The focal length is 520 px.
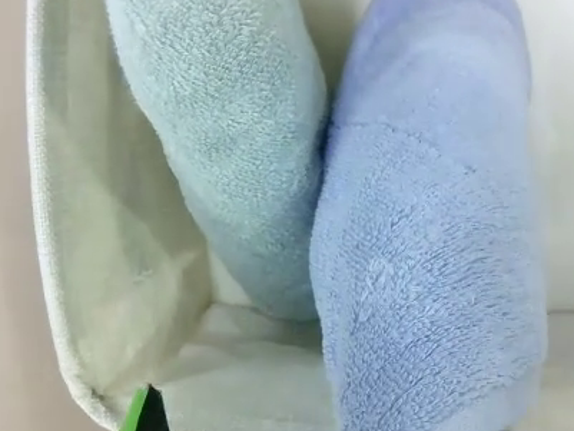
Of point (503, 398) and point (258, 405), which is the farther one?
point (258, 405)

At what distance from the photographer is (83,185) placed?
190mm

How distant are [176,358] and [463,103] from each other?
17.3cm

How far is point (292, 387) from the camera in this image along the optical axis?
8.15 inches

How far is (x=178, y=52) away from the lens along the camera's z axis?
0.480 feet

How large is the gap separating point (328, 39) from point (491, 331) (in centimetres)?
21.1

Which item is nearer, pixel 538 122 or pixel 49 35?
pixel 49 35

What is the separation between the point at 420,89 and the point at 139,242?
0.465 ft

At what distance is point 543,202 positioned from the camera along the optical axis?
10.25 inches

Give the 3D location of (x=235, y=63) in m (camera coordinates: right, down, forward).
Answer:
(-0.016, -0.046, 0.153)

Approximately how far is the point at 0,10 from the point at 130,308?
0.26 metres

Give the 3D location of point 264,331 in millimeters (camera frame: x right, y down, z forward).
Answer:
(-13, 63, 277)

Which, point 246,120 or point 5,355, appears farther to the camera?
point 5,355

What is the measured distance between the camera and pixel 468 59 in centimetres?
15.7

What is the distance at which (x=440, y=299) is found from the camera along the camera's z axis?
4.14 inches

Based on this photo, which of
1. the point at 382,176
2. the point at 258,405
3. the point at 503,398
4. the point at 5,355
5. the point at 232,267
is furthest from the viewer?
the point at 5,355

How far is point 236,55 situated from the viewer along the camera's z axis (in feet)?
0.50

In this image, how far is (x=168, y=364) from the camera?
231 millimetres

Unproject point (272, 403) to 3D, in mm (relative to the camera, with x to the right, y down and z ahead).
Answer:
(-6, 73, 195)

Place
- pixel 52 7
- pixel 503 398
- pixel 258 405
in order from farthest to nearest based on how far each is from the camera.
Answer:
pixel 258 405
pixel 52 7
pixel 503 398

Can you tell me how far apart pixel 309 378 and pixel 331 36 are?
178 mm

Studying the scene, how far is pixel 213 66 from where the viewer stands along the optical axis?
0.15 m
